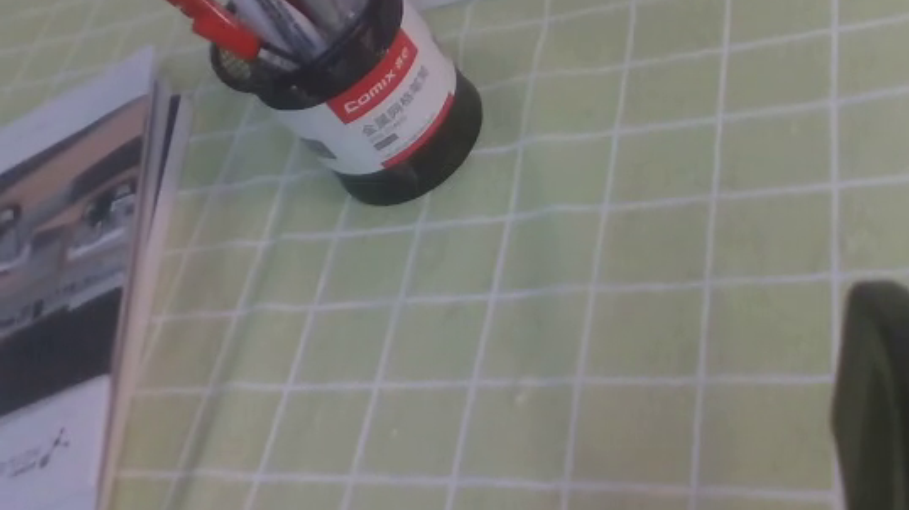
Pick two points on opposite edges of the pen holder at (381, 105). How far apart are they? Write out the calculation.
Real size ~ 7.5 cm
Edge pixels: (297, 134), (433, 40)
Size in pixels = sqrt((433 - 297)**2 + (134 - 40)**2) = 165 px
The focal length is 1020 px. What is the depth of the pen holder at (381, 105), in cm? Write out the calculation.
Distance = focal length * real size / size in pixels = 1020 * 7.5 / 165 = 46.4 cm
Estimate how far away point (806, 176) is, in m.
0.404
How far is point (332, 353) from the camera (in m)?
0.457
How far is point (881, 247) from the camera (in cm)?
37.4
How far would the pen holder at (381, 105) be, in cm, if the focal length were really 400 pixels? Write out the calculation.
Distance = focal length * real size / size in pixels = 400 * 7.5 / 165 = 18.2 cm
